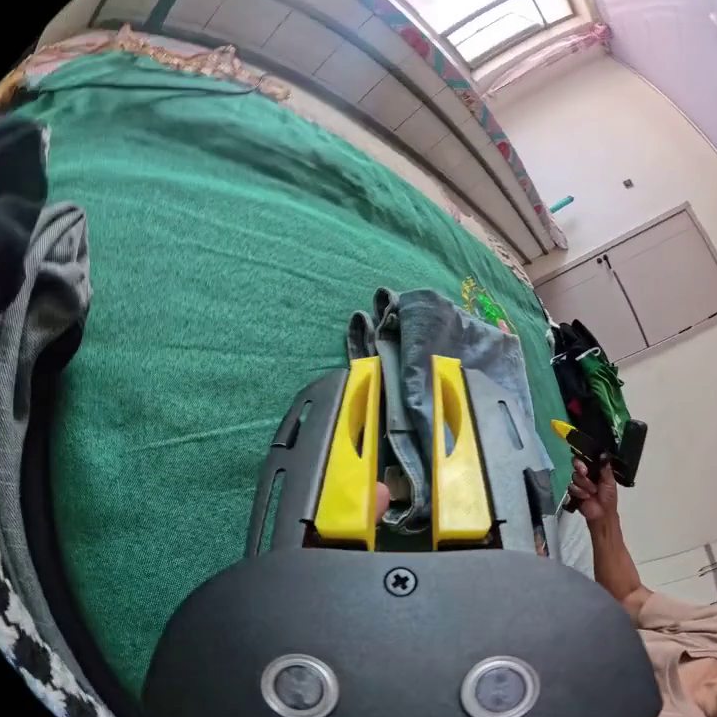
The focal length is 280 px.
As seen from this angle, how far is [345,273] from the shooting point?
40.2 cm

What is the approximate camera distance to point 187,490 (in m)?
0.182

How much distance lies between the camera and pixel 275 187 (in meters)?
0.396

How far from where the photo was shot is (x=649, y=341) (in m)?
2.217

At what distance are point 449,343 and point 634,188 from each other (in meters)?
4.412

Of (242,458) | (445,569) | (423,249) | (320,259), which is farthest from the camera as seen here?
(423,249)

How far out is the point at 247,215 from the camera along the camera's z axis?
1.083 ft

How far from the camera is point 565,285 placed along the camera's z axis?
2949 millimetres

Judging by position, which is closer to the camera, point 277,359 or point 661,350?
point 277,359

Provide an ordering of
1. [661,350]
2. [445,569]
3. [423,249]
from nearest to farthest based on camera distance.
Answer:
1. [445,569]
2. [423,249]
3. [661,350]

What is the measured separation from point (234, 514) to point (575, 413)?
1.404 metres

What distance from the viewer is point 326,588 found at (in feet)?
0.152

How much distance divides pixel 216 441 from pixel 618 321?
404.5 cm

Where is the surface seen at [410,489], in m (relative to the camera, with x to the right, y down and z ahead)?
(0.050, 0.134, 0.268)

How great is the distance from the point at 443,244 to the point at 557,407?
0.810 meters

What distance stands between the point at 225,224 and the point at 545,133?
16.336 feet

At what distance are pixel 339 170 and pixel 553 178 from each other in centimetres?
421.0

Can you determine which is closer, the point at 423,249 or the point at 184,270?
the point at 184,270

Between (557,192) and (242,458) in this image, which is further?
(557,192)

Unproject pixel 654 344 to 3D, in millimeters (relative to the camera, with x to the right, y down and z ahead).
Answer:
(3534, -214, 2172)

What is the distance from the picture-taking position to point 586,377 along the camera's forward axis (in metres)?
1.002

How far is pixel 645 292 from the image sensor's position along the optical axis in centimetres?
220.9

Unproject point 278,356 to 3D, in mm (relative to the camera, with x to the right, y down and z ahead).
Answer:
(-81, -2, 282)
